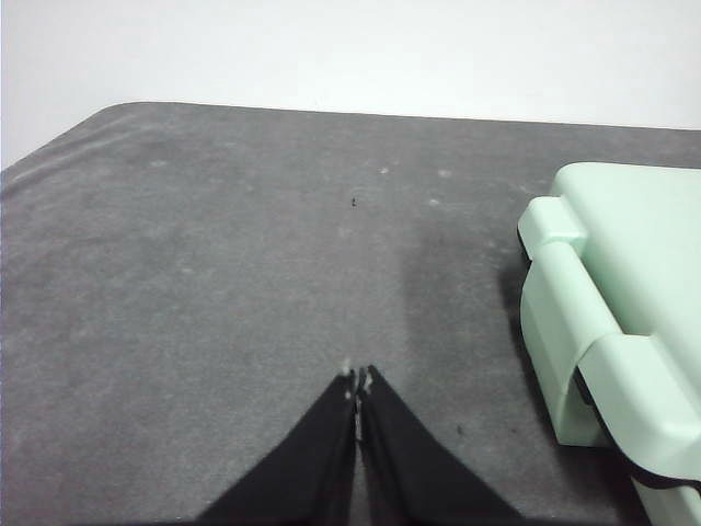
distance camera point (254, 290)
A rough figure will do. 34 centimetres
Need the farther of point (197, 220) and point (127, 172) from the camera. Point (127, 172)
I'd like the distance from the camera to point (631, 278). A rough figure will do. 23 centimetres
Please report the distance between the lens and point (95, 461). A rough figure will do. 23 centimetres
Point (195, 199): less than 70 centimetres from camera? Yes
